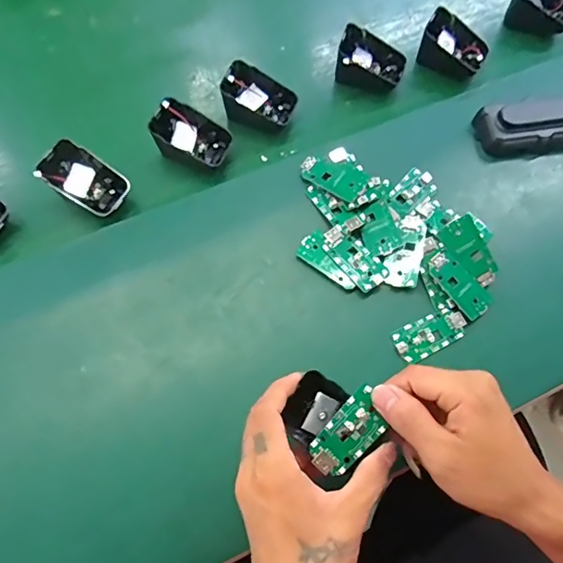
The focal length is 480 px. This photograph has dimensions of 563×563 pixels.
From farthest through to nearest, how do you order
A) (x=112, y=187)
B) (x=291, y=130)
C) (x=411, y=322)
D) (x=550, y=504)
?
(x=291, y=130), (x=112, y=187), (x=411, y=322), (x=550, y=504)

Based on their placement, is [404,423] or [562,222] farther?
[562,222]

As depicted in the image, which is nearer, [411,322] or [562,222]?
[411,322]

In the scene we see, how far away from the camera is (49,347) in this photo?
39.3 cm

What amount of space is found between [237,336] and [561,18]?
50.1cm

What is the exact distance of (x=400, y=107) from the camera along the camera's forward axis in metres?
0.532

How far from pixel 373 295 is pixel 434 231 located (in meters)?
0.083

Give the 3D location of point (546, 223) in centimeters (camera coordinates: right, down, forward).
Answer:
(26.7, -5.5, 48.1)

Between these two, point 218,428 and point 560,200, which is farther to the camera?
point 560,200

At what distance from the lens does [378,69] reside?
52.6 cm

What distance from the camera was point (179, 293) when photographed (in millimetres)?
414

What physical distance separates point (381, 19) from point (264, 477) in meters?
0.521

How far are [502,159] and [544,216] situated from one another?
71 millimetres

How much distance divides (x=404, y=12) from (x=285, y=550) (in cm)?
57.0

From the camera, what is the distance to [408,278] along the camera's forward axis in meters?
0.417

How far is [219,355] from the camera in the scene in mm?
393

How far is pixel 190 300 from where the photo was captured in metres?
0.411

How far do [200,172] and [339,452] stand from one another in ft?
0.998

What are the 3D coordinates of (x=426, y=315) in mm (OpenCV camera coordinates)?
(127, 32, 410)

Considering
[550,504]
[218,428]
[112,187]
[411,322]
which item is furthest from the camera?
[112,187]

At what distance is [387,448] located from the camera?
0.302 meters

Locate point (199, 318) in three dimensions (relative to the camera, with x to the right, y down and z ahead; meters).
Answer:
(-0.068, 0.033, 0.405)

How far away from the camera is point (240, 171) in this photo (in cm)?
49.0
